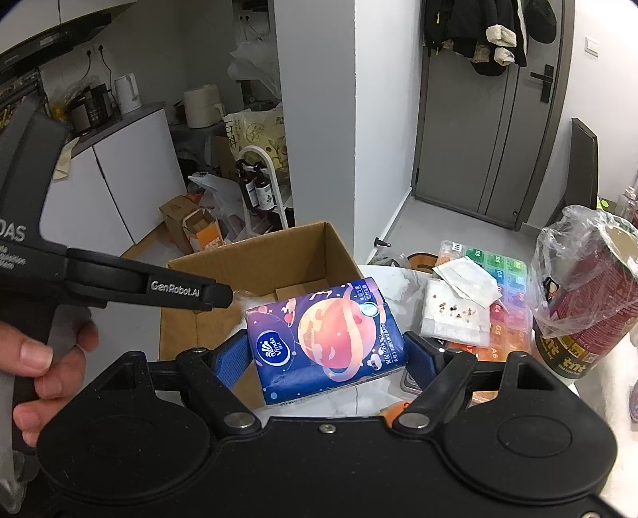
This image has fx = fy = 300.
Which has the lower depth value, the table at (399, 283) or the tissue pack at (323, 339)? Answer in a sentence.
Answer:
The tissue pack is nearer.
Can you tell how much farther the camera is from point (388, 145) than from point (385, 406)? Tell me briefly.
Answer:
Roughly 82.7 centimetres farther from the camera.
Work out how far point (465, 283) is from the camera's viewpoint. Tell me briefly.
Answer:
Approximately 31.2 centimetres.
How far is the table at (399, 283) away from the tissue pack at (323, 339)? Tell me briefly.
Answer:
About 30.3 centimetres, straight-line.
